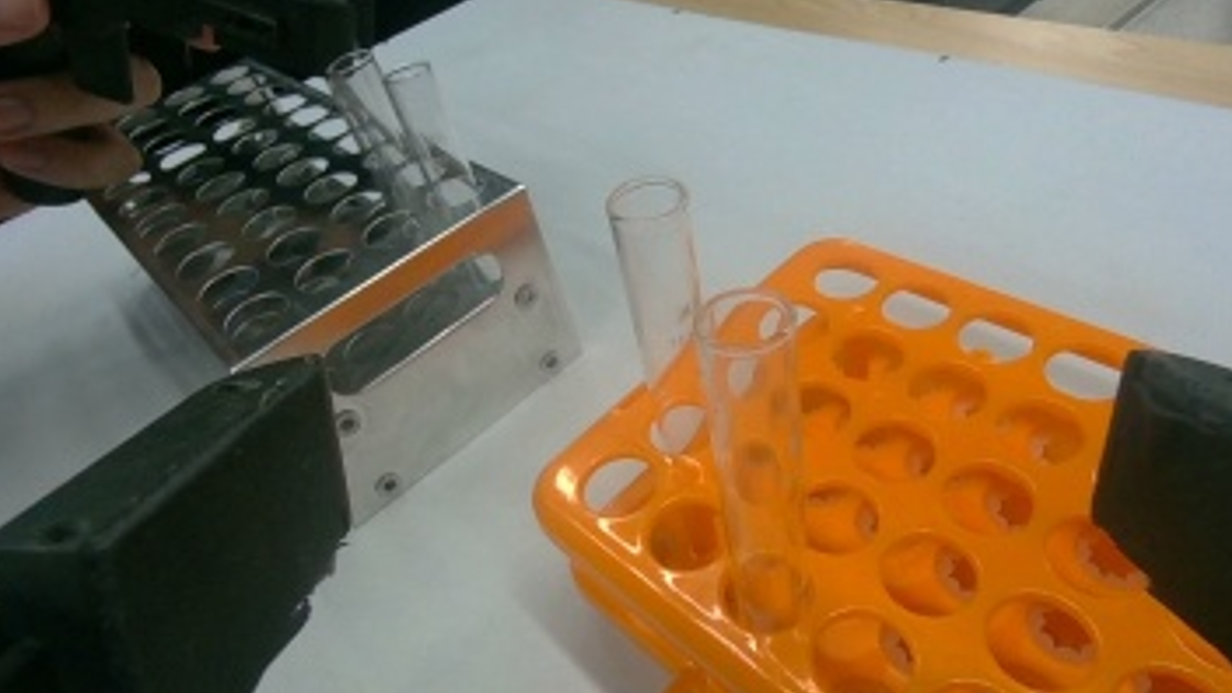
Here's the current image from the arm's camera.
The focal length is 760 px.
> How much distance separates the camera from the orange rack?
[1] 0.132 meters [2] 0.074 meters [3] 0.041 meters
[1]
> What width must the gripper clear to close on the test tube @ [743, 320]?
0.014 meters
